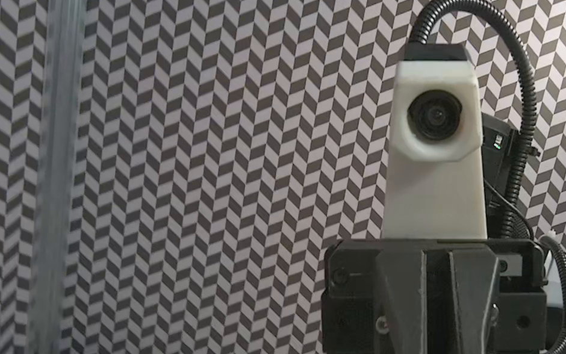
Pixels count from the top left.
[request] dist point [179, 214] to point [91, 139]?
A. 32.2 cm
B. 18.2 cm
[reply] B.
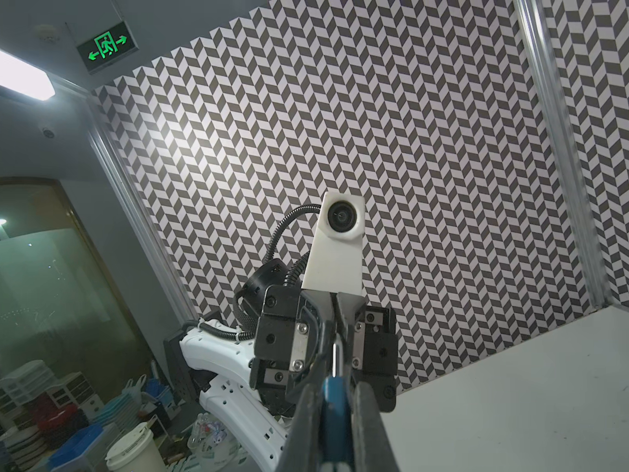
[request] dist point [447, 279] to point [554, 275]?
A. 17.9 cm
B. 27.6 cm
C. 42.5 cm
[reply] B.
